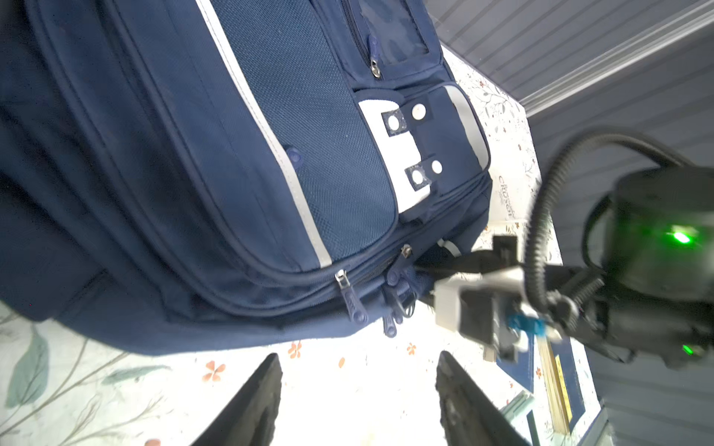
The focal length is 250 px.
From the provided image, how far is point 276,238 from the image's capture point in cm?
15.5

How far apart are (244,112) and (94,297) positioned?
0.130 meters

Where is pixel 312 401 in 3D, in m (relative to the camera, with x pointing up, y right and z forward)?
(-0.136, -0.036, 0.203)

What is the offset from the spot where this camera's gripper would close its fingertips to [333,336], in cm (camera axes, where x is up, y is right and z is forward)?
(-3.2, -1.8, 10.3)

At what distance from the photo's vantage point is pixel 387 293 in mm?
210

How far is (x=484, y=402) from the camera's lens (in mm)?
68

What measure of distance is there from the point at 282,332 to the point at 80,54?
0.179 metres

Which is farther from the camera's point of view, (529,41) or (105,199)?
(529,41)

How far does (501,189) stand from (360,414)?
1.477 ft

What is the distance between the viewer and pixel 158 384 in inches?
6.01

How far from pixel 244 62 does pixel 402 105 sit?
163 millimetres

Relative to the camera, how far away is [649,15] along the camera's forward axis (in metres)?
0.496

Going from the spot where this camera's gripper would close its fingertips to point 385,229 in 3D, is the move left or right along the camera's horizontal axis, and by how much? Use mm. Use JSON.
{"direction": "right", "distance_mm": 23}

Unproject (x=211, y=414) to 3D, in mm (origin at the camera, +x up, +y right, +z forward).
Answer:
(-117, -96, 164)

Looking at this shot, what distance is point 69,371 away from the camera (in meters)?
0.133

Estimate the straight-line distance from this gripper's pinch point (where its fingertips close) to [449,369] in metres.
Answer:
0.034

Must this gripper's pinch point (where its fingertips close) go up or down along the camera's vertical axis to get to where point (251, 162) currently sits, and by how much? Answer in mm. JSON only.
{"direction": "up", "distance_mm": 87}

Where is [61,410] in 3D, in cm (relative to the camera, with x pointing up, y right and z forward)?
(-9.1, -15.3, 12.9)

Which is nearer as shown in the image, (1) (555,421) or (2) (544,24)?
(1) (555,421)

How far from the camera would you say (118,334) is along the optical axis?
0.141 meters

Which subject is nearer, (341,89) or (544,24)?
(341,89)

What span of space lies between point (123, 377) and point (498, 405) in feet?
1.355

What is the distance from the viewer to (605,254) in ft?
0.591

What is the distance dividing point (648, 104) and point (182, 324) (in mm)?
889

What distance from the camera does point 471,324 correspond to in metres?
0.155

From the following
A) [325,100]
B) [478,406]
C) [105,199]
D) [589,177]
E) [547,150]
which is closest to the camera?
[478,406]

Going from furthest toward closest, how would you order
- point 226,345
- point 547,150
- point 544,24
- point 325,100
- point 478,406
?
point 547,150, point 544,24, point 325,100, point 226,345, point 478,406
